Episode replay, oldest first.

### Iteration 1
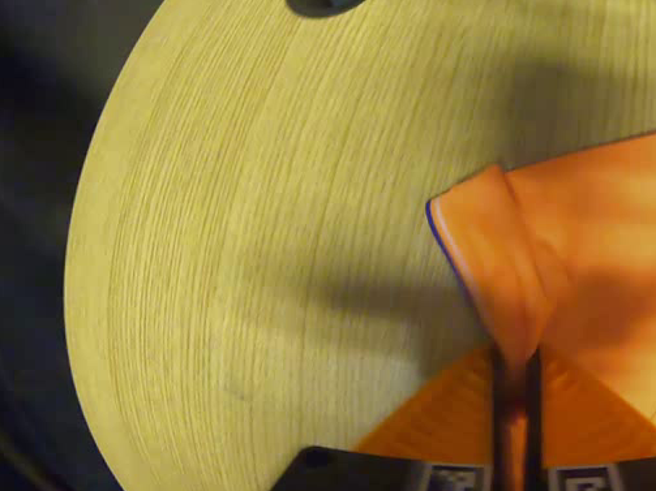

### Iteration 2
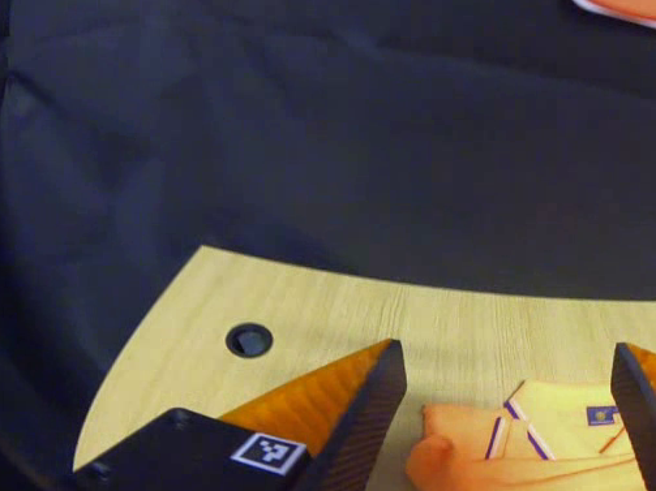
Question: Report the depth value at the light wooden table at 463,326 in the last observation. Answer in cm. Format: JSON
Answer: {"answer_cm": 47.8}

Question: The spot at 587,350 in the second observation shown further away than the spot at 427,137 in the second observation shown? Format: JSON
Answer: {"answer": true}

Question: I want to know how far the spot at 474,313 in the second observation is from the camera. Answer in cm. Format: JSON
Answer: {"answer_cm": 49.2}

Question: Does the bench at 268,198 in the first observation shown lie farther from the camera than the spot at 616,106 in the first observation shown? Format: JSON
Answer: {"answer": true}

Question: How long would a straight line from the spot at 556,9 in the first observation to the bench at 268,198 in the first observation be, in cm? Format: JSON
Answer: {"answer_cm": 16.5}

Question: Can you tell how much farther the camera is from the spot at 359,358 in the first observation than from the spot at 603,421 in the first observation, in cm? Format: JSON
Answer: {"answer_cm": 8.7}

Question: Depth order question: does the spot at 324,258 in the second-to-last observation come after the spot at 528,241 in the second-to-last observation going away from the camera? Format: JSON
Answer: {"answer": true}

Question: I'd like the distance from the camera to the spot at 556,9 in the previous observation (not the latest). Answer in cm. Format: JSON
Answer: {"answer_cm": 13.6}

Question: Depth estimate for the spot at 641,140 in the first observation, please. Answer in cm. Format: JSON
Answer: {"answer_cm": 11.7}

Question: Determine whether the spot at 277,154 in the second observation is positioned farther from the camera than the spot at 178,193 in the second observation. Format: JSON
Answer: {"answer": false}

